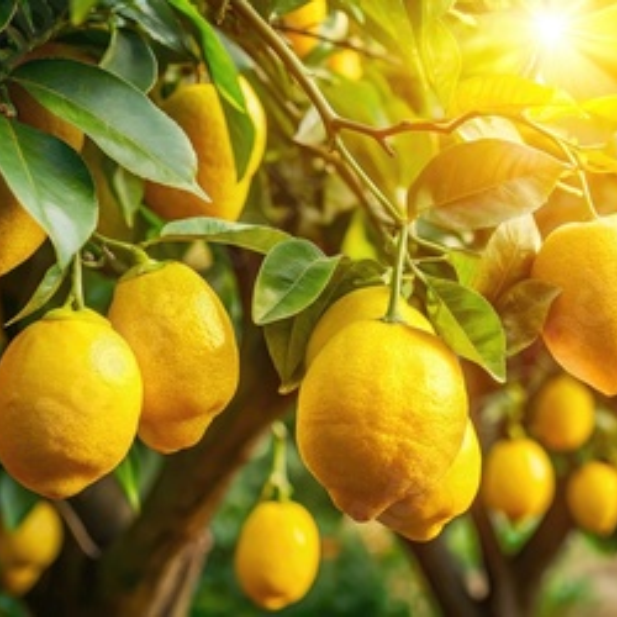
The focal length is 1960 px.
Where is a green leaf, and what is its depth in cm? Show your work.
Position in the image: (114, 119)
Edge pixels: (25, 62), (203, 193)
Apparent span = sqrt((203 - 25)^2 + (193 - 62)^2) = 221 px
True span ≈ 9.4 cm
Depth = focal length * true span / apparent span = 1960 * 9.4 / 221 = 83.4 cm
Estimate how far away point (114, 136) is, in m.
0.83
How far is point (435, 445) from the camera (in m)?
0.82
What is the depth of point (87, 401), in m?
0.80
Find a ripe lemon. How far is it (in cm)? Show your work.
Position in the image: (381, 415)
Edge pixels: (351, 517), (405, 327)
Apparent span = sqrt((405 - 351)^2 + (517 - 327)^2) = 198 px
True span ≈ 8.2 cm
Depth = focal length * true span / apparent span = 1960 * 8.2 / 198 = 81.2 cm
